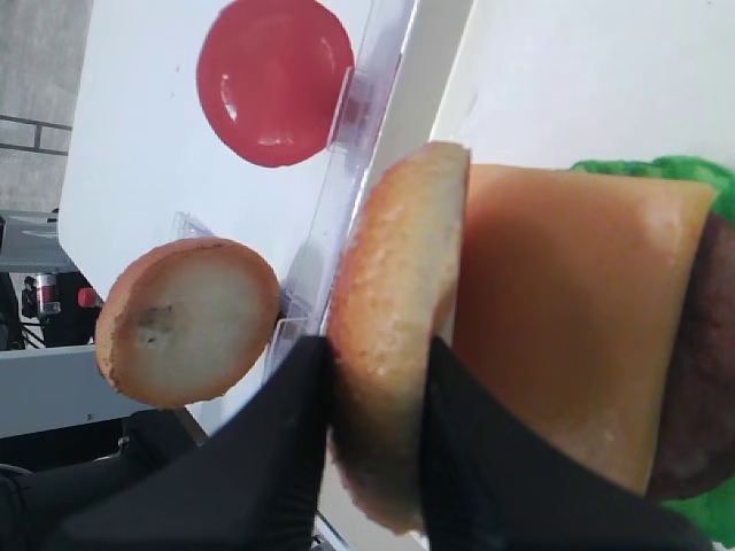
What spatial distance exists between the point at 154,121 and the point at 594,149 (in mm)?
386

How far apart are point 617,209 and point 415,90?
0.130 m

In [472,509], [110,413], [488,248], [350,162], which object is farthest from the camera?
[110,413]

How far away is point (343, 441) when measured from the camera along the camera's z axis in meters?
0.110

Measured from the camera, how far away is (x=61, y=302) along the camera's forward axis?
7.544 feet

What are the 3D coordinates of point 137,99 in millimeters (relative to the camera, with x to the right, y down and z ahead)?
(-207, -141, 501)

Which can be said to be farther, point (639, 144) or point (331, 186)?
point (331, 186)

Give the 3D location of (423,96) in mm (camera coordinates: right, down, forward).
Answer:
(24, -72, 252)

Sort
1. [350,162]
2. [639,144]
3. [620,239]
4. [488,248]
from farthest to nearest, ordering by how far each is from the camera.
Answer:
[350,162] → [639,144] → [488,248] → [620,239]

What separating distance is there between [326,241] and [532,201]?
0.170 metres

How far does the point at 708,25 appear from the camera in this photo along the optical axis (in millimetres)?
180

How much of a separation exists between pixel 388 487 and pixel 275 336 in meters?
0.237

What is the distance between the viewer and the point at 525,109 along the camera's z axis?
0.743ft

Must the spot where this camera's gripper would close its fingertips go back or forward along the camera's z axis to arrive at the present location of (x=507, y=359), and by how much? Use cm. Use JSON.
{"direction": "forward", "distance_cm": 3.7}

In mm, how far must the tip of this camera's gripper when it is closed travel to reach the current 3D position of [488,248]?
63

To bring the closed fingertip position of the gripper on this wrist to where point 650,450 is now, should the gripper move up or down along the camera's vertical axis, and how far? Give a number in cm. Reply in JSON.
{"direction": "down", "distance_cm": 2.2}

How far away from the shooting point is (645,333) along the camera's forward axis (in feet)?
0.446

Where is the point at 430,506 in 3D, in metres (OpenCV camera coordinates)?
(0.011, 0.046, 0.105)

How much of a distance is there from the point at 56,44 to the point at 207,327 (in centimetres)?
533.7

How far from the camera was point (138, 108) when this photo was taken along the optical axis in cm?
50.1

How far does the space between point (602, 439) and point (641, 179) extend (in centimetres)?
6.6

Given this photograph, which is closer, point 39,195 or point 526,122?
point 526,122

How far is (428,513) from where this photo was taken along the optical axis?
10.5 cm

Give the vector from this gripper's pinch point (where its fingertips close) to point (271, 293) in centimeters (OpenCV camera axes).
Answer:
(-5.7, -0.5, 20.1)

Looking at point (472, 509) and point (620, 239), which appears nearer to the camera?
point (472, 509)

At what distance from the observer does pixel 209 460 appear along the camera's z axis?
73 millimetres

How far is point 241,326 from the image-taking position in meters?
0.317
